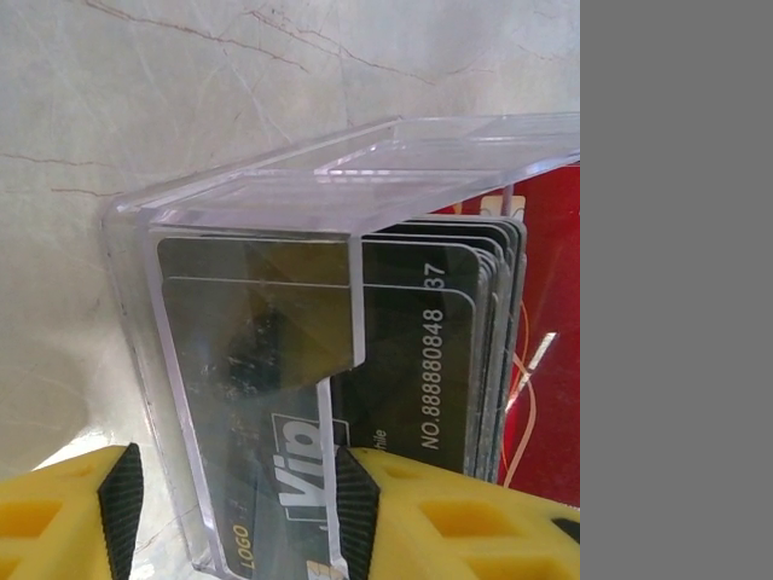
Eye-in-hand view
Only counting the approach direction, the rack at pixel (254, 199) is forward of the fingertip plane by 1.9 cm.
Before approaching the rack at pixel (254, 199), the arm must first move 0.3 cm to the right and 4.9 cm up.
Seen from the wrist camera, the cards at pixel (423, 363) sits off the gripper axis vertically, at 3.0 cm up.
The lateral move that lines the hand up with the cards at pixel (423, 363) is 2.9 cm to the right.
